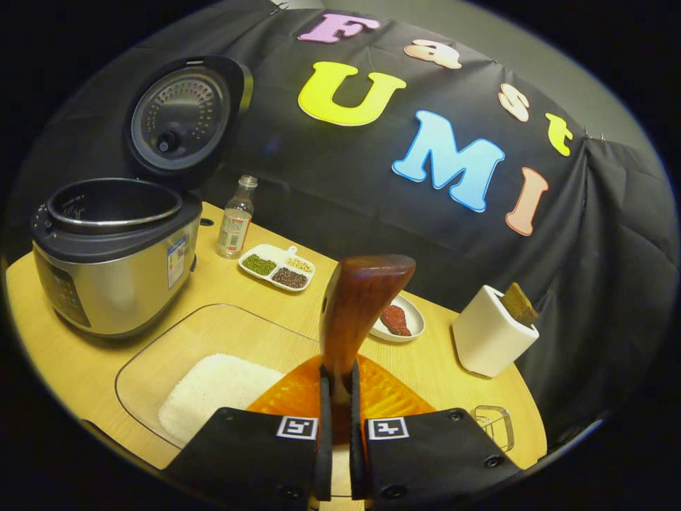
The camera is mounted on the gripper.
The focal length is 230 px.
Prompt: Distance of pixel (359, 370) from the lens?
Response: 4.4 inches

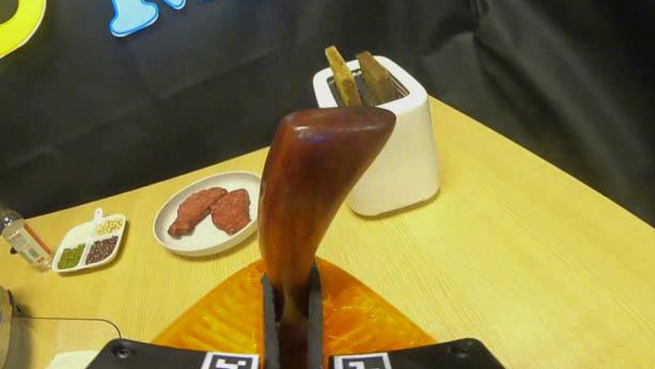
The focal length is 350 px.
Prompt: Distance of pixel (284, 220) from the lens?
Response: 3.9 inches

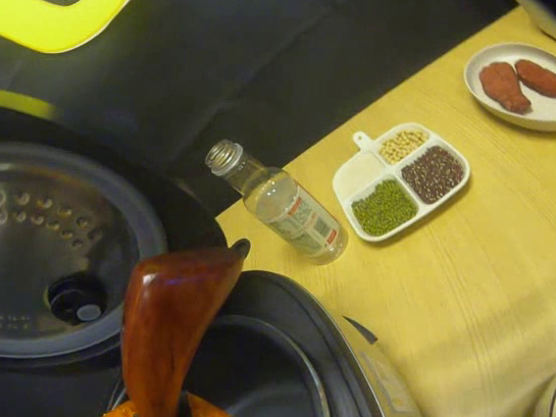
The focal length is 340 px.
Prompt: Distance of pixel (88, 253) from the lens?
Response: 5.9 inches

